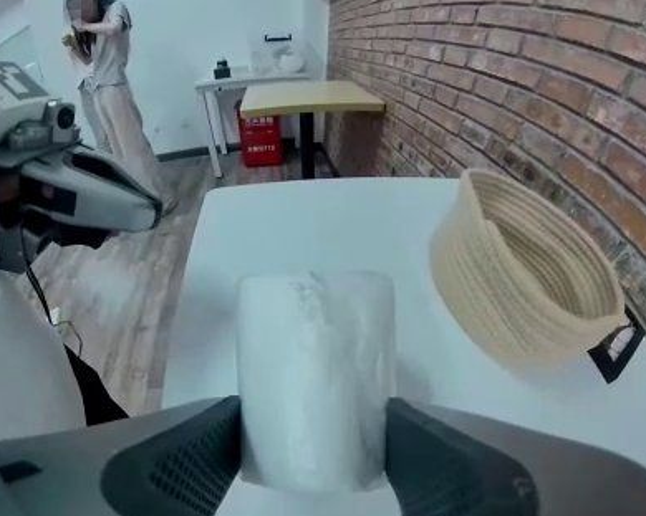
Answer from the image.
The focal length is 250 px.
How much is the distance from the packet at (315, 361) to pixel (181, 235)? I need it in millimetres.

1693

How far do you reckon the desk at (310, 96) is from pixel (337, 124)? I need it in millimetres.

822

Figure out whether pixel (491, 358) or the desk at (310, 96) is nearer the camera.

pixel (491, 358)

